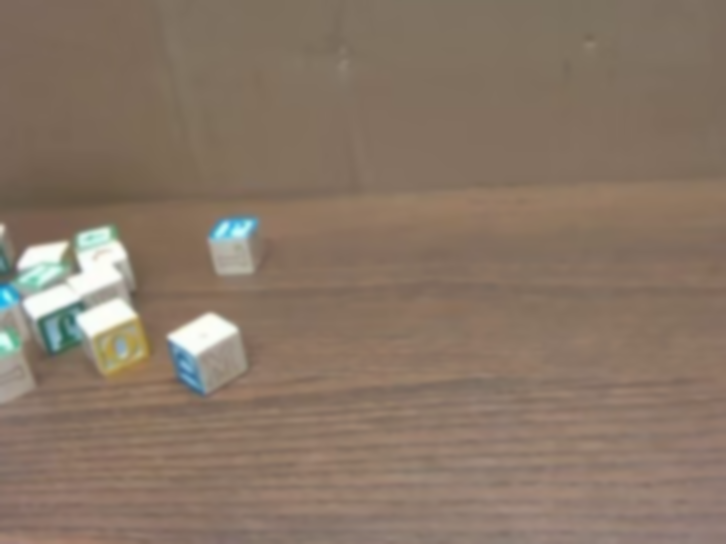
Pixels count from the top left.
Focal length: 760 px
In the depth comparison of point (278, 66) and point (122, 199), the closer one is point (278, 66).
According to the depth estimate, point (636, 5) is 53.5 centimetres from the camera.
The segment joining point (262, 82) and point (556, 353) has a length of 34.9 centimetres.
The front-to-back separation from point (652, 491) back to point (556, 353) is 9.2 centimetres.
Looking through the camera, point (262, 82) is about 62.7 centimetres away.
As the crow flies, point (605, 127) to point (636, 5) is 9.4 centimetres.
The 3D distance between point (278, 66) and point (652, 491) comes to 43.7 centimetres.
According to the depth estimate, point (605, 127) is 58.4 centimetres from the camera.
